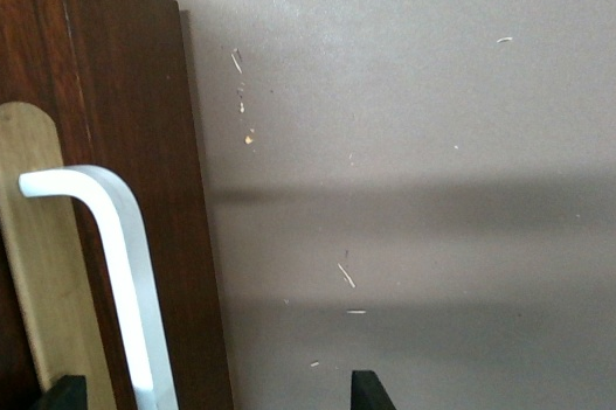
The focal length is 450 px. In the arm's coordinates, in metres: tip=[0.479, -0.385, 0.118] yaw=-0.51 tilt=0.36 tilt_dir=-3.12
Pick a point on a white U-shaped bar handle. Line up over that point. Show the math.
White U-shaped bar handle: pixel (104, 193)
Spot straight below the gripper: (293, 256)
Gap right in the picture ≈ -0.022 m
Gap up in the picture ≈ 0.075 m
Picture right, in the arm's axes = (cos(yaw), sin(yaw)) = (cos(-0.51), sin(-0.51)) = (0.873, -0.488)
Picture up, in the arm's axes = (-sin(yaw), cos(yaw)) = (0.488, 0.873)
Move = gap right · picture right + gap up · picture up = -0.022 · (0.873, -0.488) + 0.075 · (0.488, 0.873) = (0.017, 0.076) m
Goal = tip + move = (0.479, -0.385) + (0.017, 0.076) = (0.496, -0.309) m
Length of the move = √(0.017² + 0.076²) = 0.078 m
Lined up before the move (within 0.02 m)? 0.078 ≥ 0.02, so no
